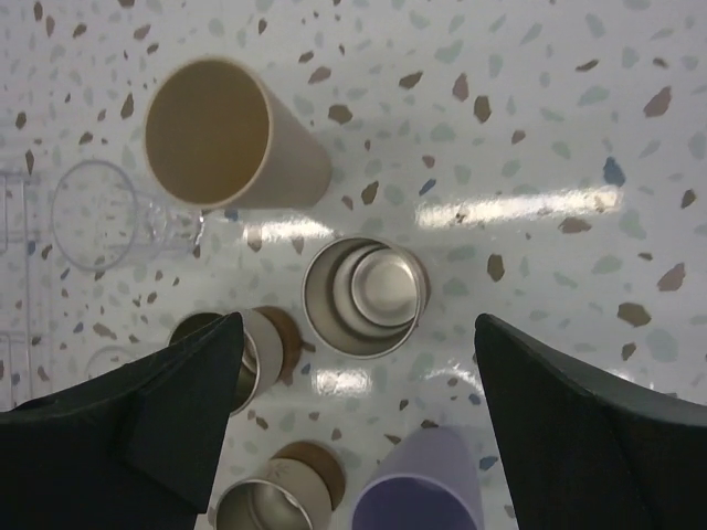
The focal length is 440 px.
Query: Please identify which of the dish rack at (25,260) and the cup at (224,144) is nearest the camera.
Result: the cup
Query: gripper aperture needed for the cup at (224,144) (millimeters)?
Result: 101 mm
